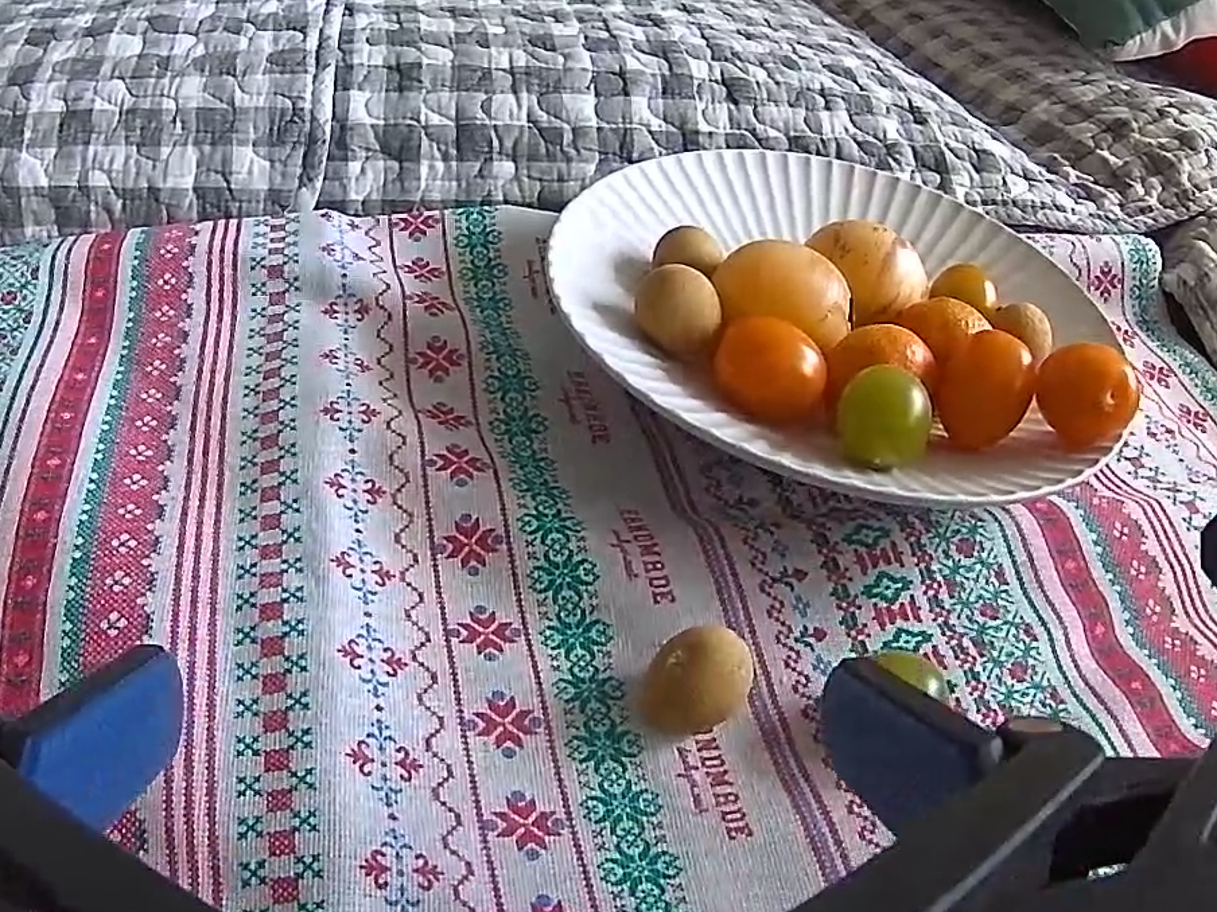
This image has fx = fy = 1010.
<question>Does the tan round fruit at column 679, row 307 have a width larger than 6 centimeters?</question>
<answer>no</answer>
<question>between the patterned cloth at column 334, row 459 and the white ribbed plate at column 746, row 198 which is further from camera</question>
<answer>the white ribbed plate</answer>
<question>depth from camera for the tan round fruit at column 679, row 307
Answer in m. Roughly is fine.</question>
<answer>roughly 0.31 meters</answer>
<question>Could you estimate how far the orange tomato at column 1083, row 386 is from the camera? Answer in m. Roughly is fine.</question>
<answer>roughly 0.26 meters</answer>
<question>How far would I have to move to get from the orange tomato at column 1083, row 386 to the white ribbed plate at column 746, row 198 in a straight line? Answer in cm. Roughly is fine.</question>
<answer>roughly 17 centimeters</answer>
